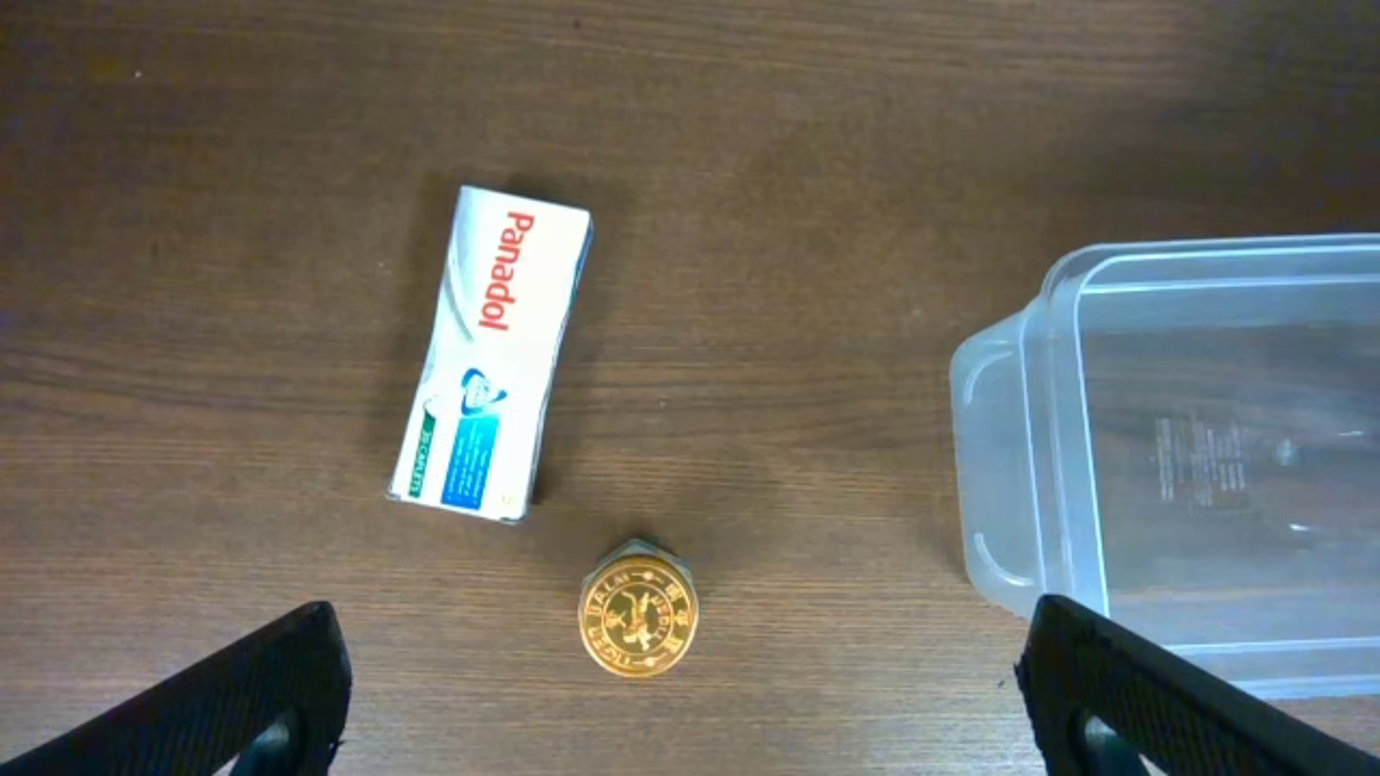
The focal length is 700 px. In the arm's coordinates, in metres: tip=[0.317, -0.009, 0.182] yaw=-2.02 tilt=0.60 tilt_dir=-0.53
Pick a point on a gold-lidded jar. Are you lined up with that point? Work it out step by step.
Gold-lidded jar: pixel (639, 615)
Where the gripper would land if lowered vertically: (663, 539)
Offset right in the image: about -0.008 m
Offset up in the image: about -0.022 m
Image right, in the arm's axes = (cos(yaw), sin(yaw)) = (cos(-2.02), sin(-2.02)) = (-0.434, -0.901)
Image up, in the arm's axes = (-sin(yaw), cos(yaw)) = (0.901, -0.434)
Move = offset right * image right + offset up * image up = -0.008 * (-0.434, -0.901) + (-0.022) * (0.901, -0.434) = (-0.016, 0.017) m
Target = tip + move = (0.317, -0.009) + (-0.016, 0.017) = (0.301, 0.008) m
Distance to move = sqrt((-0.016)^2 + 0.017^2) = 0.023 m
Lined up (within 0.02 m)? 0.023 >= 0.02, so no
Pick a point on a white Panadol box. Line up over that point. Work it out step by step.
White Panadol box: pixel (490, 352)
Where the gripper would land if lowered vertically: (663, 539)
Offset right in the image: about -0.065 m
Offset up in the image: about 0.068 m
Image right, in the arm's axes = (cos(yaw), sin(yaw)) = (cos(-2.02), sin(-2.02)) = (-0.434, -0.901)
Image up, in the arm's axes = (-sin(yaw), cos(yaw)) = (0.901, -0.434)
Move = offset right * image right + offset up * image up = -0.065 * (-0.434, -0.901) + 0.068 * (0.901, -0.434) = (0.089, 0.029) m
Target = tip + move = (0.317, -0.009) + (0.089, 0.029) = (0.406, 0.020) m
Distance to move = sqrt(0.089^2 + 0.029^2) = 0.094 m
Lined up before the move (within 0.02 m)? 0.094 >= 0.02, so no
